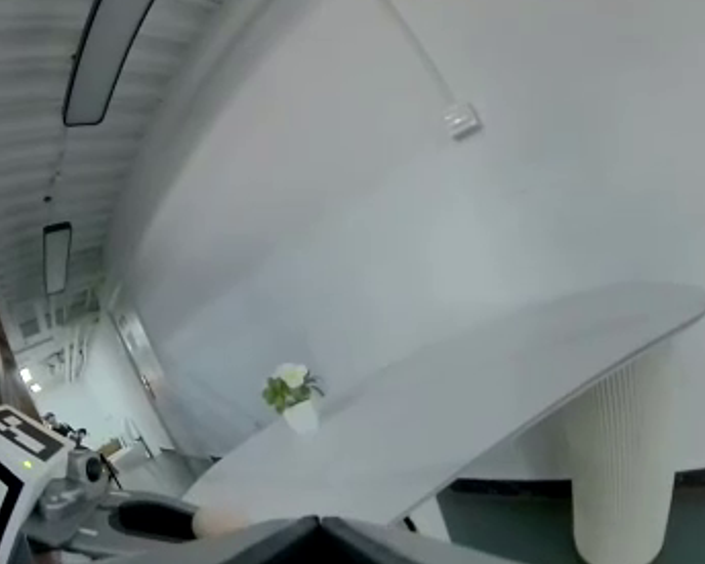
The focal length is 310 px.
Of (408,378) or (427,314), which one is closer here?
(408,378)

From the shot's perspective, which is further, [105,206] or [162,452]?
[162,452]

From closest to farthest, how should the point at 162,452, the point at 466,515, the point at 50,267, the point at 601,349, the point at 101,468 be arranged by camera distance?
1. the point at 101,468
2. the point at 601,349
3. the point at 466,515
4. the point at 50,267
5. the point at 162,452

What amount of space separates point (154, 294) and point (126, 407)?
9.486ft

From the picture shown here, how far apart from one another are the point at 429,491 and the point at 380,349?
0.943 metres

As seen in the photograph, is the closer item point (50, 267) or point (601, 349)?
point (601, 349)

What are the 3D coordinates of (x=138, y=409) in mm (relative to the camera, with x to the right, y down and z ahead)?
(-3024, 1643, 3477)

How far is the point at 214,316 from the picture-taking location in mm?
1831

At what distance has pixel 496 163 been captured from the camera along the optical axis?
88.6 centimetres

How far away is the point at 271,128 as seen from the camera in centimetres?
130.3

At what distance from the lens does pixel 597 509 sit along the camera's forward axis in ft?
1.782

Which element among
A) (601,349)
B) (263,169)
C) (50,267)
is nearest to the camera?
(601,349)

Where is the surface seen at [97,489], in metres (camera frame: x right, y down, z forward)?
(-0.185, 0.137, 0.144)

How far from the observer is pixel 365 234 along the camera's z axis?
1.163 meters

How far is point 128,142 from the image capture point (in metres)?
1.857

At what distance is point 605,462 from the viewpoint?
20.97 inches

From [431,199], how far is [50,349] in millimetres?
5280

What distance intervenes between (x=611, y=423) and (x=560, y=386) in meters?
0.333

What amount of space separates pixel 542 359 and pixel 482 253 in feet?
1.665

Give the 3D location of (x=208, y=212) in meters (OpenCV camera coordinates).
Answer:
(-0.788, -0.414, 1.649)

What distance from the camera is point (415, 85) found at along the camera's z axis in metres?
0.966

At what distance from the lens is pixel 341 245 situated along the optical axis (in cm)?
123.1

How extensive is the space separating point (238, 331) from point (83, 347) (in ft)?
14.027
